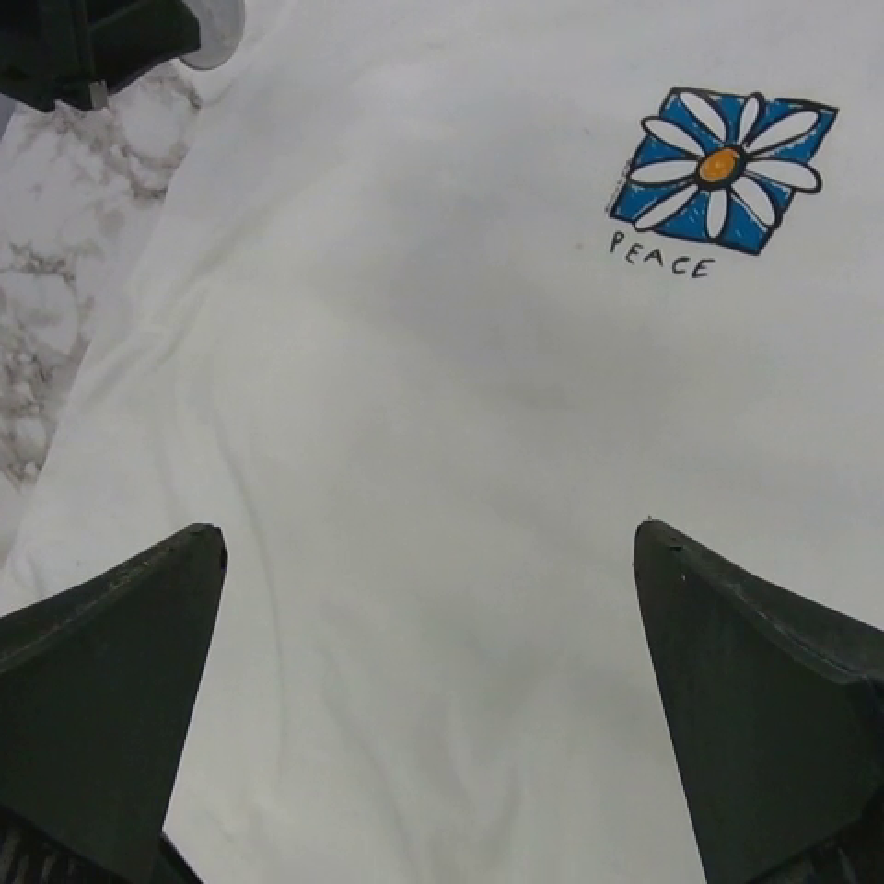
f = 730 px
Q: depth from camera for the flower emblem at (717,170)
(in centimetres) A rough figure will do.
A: 32 centimetres
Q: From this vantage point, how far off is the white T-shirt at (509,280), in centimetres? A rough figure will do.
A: 35 centimetres
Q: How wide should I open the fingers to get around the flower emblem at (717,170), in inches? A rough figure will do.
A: 3 inches
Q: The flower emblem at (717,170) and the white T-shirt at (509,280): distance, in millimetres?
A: 105 millimetres
